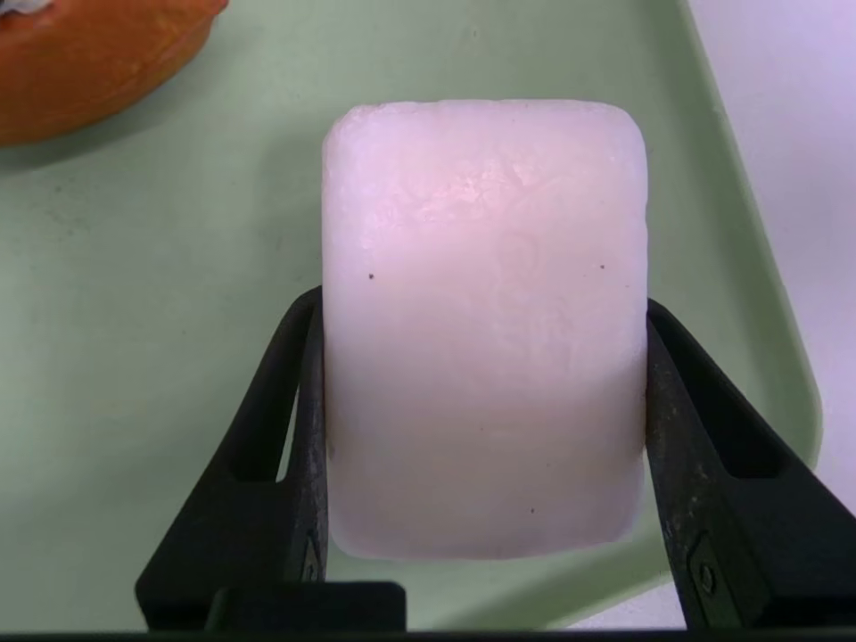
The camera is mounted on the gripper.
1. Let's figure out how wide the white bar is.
0.063 m.
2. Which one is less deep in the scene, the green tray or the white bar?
The white bar.
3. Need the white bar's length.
0.089 m.
